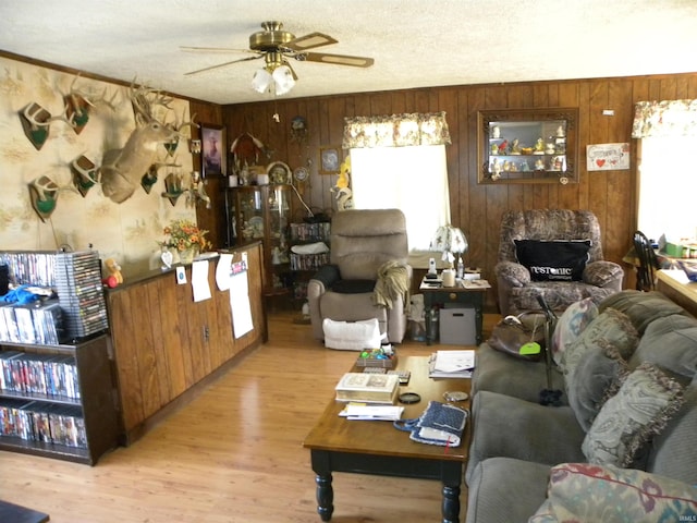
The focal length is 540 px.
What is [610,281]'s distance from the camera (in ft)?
14.3

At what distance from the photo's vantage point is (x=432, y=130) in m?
5.33

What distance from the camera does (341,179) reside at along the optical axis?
565 cm

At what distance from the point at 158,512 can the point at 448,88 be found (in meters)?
4.46

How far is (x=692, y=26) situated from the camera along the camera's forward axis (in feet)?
11.1

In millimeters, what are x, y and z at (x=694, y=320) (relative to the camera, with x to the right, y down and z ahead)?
(1307, 224, 2039)

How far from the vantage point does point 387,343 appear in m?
4.44

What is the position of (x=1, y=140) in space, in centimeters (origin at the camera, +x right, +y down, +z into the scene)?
(-222, -78, 346)

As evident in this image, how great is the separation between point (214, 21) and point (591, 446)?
2.75m

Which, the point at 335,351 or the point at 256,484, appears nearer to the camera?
the point at 256,484

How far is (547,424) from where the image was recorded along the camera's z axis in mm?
1992

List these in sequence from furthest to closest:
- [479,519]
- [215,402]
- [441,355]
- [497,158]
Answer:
1. [497,158]
2. [215,402]
3. [441,355]
4. [479,519]

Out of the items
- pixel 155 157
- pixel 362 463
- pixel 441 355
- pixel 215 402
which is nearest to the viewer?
pixel 362 463

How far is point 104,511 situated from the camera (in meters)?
2.42

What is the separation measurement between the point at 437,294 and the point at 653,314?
2.28m

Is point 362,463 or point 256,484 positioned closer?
point 362,463

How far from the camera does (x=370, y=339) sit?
4355 millimetres

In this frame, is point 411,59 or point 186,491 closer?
point 186,491

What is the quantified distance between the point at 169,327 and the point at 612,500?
2.79 metres

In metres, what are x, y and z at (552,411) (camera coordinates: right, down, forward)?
(0.80, 0.59, 2.11)

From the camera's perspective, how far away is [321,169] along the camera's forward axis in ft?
19.1

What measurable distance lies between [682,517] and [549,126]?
4.62m

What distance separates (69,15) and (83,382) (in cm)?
190
